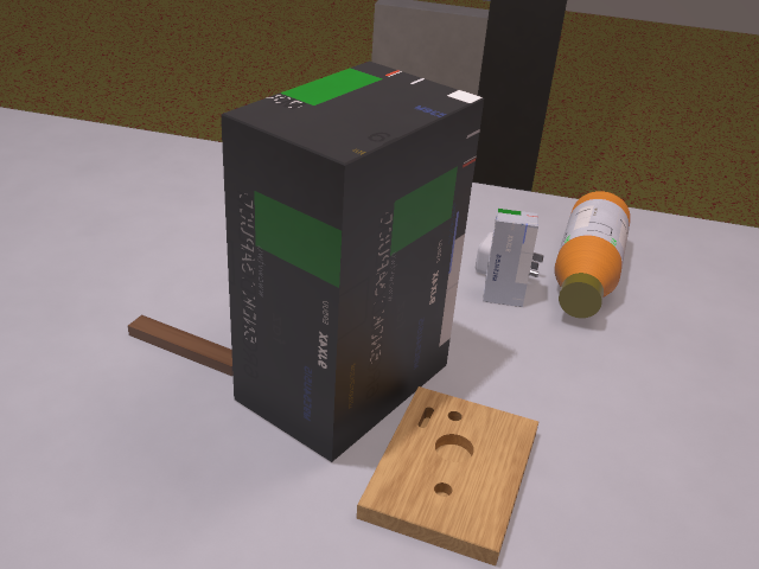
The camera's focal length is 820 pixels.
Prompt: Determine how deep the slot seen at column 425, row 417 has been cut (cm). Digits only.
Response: 1

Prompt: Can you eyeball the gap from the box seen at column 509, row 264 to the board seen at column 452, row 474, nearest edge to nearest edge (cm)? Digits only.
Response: 12

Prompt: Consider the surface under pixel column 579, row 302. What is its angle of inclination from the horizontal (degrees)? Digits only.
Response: 90

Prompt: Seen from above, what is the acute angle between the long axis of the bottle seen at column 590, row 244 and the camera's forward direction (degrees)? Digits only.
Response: 17

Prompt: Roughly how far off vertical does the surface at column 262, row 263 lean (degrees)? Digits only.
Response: 0

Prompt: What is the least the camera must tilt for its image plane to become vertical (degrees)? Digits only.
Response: 34

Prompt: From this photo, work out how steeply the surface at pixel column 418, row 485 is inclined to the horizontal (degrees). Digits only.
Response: 0

